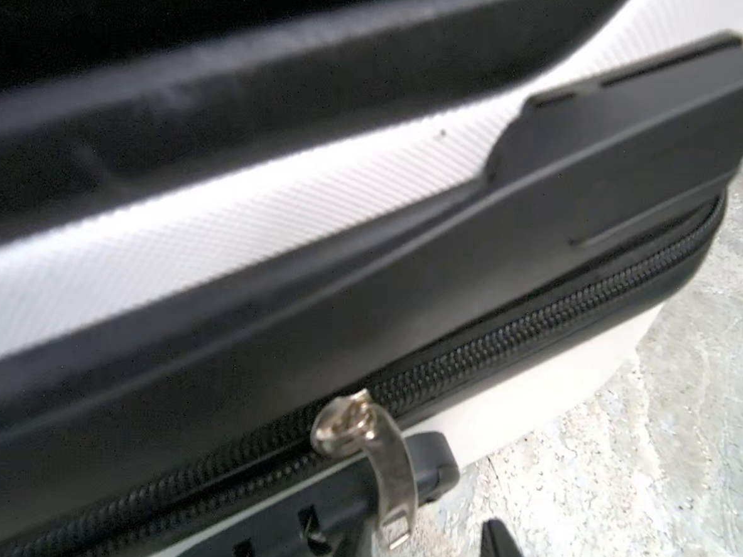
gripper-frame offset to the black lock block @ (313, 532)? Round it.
3 cm left, 1 cm down and 0 cm forward from the fingertips.
